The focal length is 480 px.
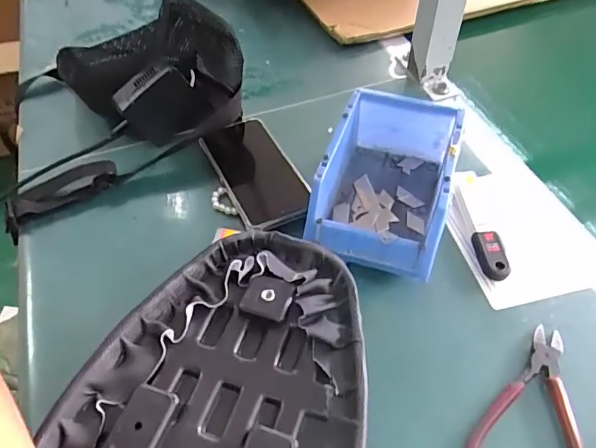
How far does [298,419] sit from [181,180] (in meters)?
0.323

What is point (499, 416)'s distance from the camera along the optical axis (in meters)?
0.367

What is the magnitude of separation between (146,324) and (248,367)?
0.079 meters

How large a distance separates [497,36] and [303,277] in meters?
0.716

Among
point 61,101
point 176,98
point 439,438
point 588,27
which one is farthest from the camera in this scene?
point 588,27

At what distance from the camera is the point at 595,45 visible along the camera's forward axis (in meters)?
1.610

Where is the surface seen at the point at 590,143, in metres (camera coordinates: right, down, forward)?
(0.641, -0.176, 1.049)

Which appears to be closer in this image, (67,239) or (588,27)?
(67,239)

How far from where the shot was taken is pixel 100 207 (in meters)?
0.518

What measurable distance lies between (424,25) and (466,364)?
0.425 meters

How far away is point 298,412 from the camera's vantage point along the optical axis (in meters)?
0.304

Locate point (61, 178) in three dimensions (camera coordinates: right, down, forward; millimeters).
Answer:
(-264, -51, 534)

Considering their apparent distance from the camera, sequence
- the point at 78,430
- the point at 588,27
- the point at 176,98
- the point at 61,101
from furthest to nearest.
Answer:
the point at 588,27, the point at 61,101, the point at 176,98, the point at 78,430

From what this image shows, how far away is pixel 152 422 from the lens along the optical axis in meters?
0.290

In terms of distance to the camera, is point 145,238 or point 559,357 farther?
point 145,238

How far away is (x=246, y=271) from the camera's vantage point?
0.370m

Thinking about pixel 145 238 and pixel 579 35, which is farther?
pixel 579 35

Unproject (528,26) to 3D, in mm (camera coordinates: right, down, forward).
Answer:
(422, -362, 878)

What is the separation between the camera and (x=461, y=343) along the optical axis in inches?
16.33

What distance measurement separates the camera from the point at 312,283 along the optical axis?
1.176 ft

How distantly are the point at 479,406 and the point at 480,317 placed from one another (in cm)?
8.2

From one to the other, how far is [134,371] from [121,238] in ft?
0.751

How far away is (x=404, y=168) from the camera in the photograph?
0.547 m
